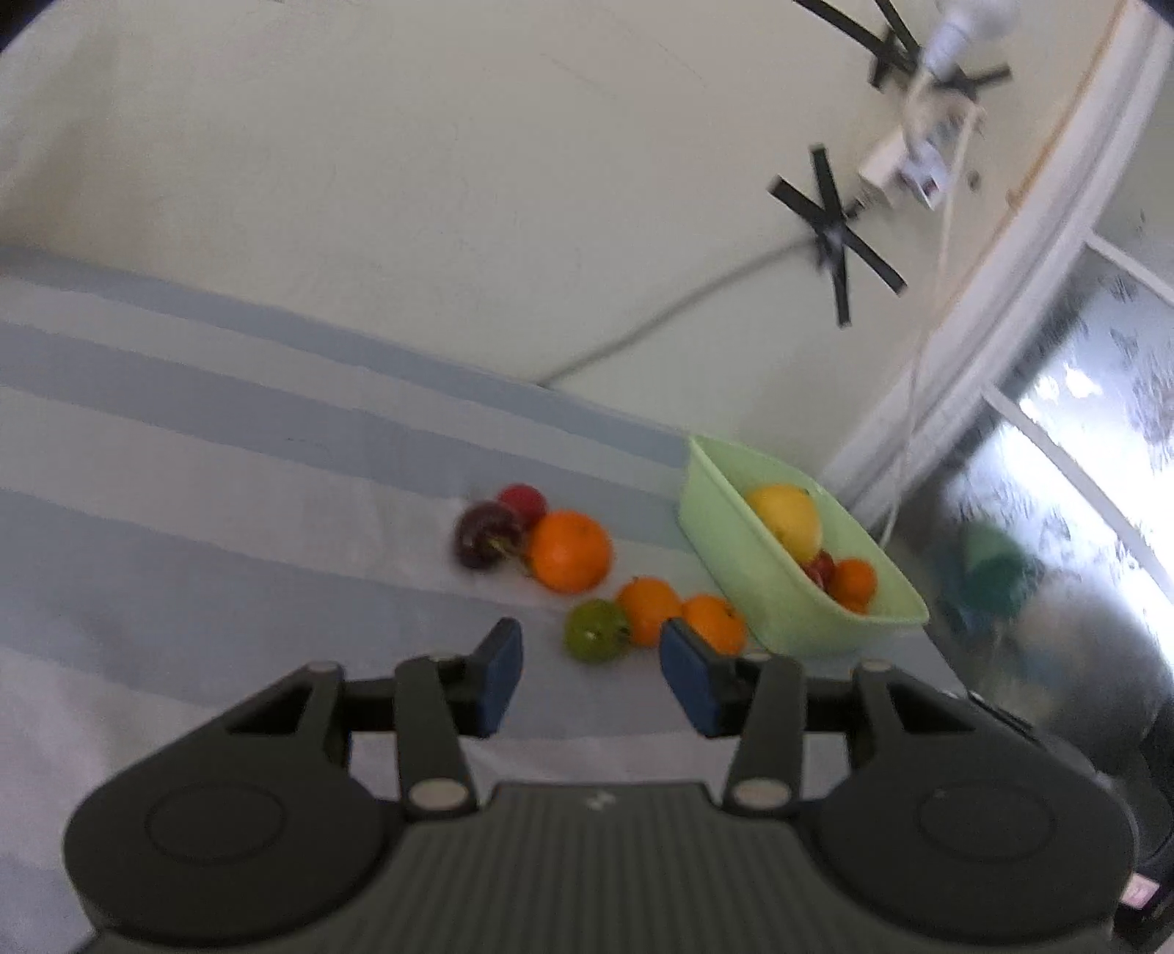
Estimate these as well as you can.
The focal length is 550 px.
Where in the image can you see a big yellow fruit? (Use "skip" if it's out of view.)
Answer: [786, 519]
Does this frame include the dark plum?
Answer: yes
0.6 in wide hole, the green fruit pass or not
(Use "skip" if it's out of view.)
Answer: no
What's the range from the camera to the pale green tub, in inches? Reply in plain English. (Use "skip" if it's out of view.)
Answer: In this image, the depth of the pale green tub is roughly 12.1 in.
